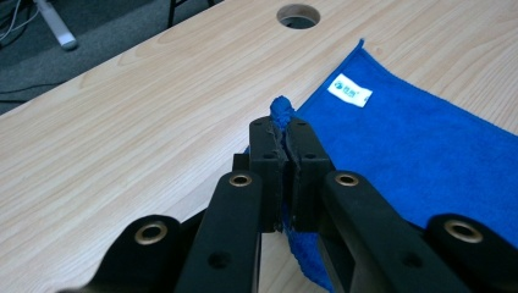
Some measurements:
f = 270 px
Point to the white label. <350, 90>
